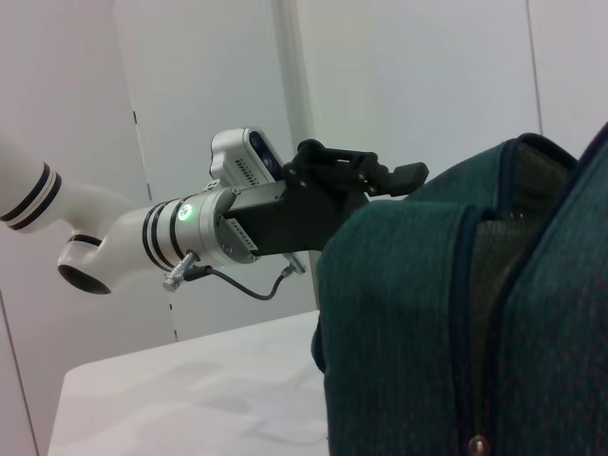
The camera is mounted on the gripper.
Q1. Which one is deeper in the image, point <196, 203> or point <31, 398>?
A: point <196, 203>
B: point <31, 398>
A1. B

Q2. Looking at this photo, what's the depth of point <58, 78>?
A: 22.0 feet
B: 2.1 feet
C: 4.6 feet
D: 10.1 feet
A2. C

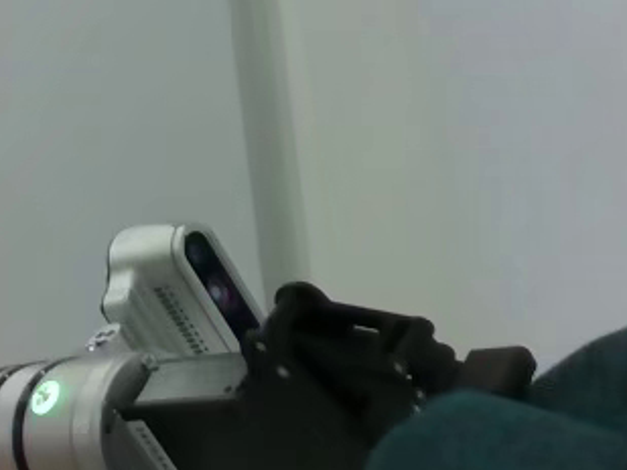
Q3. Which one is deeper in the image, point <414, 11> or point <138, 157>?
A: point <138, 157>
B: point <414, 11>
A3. A

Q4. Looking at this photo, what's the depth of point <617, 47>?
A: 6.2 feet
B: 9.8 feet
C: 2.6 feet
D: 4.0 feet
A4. C

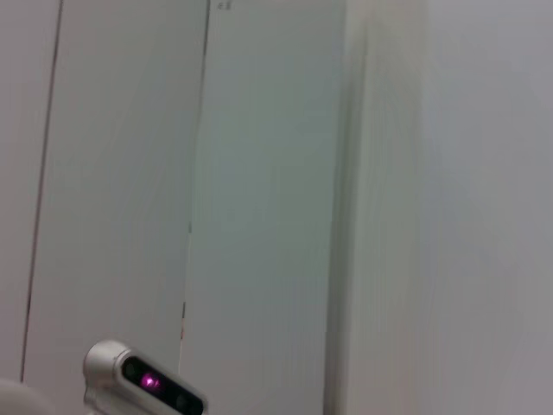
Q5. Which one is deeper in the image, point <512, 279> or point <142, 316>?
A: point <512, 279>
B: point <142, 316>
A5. B

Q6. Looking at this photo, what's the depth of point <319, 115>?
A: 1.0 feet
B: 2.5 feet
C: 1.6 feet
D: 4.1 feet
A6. D

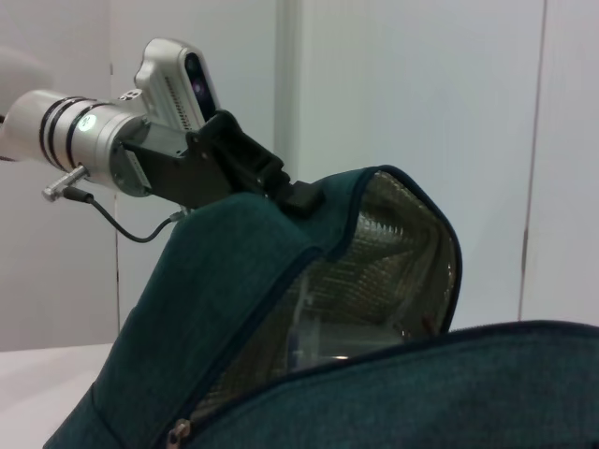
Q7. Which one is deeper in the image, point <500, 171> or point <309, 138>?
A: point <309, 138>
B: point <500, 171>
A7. A

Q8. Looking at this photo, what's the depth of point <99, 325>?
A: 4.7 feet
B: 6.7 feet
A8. A

